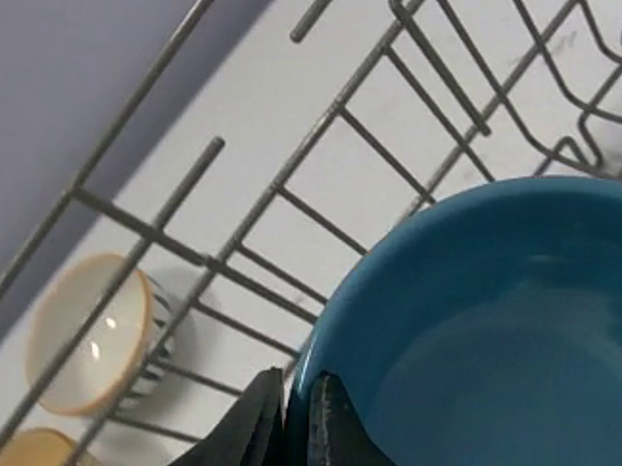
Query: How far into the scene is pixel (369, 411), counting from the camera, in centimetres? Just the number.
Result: 16.7
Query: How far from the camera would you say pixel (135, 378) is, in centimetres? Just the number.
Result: 31.8
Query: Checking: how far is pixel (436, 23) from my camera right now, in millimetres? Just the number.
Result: 511
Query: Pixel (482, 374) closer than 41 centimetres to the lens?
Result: yep
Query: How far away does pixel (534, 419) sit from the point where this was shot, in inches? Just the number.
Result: 6.7
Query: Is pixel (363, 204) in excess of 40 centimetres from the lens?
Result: yep
